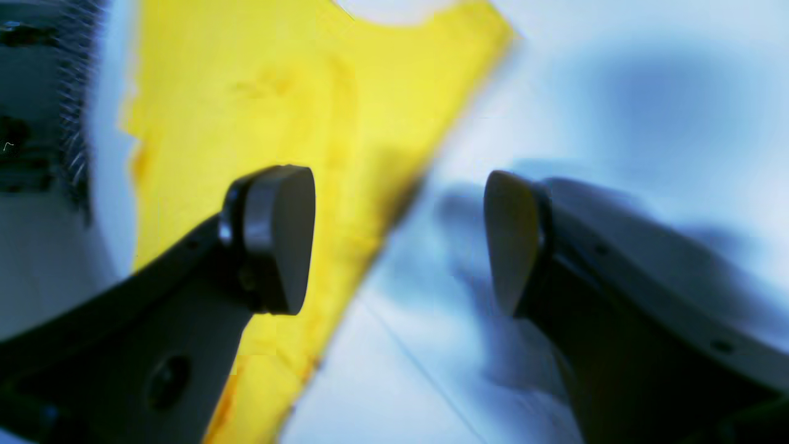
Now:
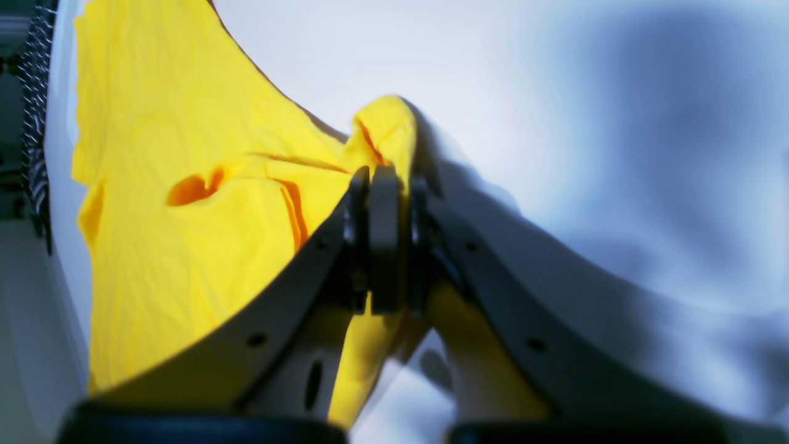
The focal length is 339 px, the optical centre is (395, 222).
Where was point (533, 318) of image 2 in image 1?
on the gripper
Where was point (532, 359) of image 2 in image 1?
on the gripper
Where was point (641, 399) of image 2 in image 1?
on the gripper
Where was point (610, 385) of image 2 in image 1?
on the gripper
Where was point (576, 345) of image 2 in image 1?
on the gripper
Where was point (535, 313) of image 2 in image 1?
on the gripper
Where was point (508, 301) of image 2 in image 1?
on the gripper
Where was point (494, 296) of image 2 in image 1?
on the gripper
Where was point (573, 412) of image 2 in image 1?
on the gripper
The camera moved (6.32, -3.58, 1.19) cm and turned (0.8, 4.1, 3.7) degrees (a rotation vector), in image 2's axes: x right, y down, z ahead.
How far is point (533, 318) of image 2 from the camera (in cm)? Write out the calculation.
Match in image 1: it moves with the camera, so can't triangulate
Depth ≈ 6.4 cm
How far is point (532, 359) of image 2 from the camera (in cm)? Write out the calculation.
Match in image 1: it moves with the camera, so can't triangulate
Depth ≈ 5.6 cm
